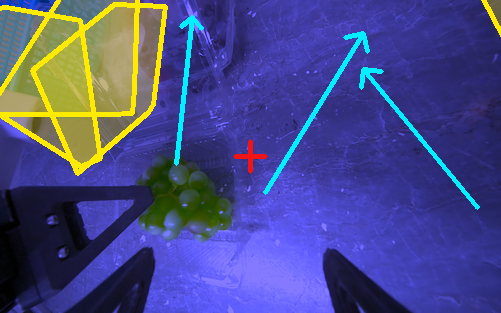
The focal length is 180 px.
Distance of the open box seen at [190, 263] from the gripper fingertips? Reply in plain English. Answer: The gap is 17.3cm.
